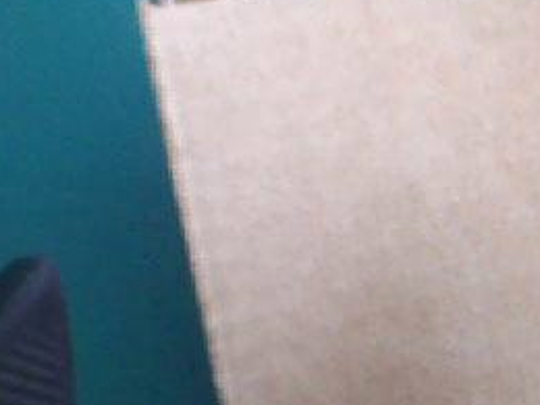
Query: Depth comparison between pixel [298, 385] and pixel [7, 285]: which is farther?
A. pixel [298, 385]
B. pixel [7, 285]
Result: A
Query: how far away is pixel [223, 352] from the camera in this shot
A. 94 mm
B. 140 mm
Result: B
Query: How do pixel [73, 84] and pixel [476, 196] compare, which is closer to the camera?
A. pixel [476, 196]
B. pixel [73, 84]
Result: A
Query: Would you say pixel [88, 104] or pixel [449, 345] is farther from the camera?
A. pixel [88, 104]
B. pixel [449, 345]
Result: A
